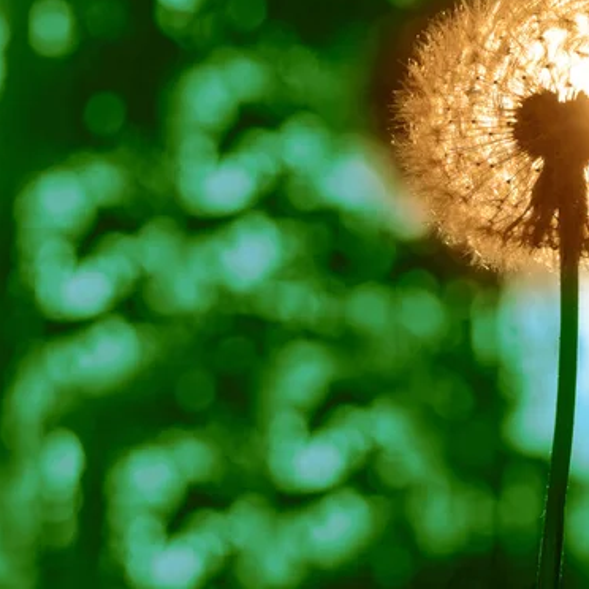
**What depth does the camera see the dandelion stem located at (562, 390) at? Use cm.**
around 19.9 centimeters

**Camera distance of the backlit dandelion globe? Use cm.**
around 19.5 centimeters

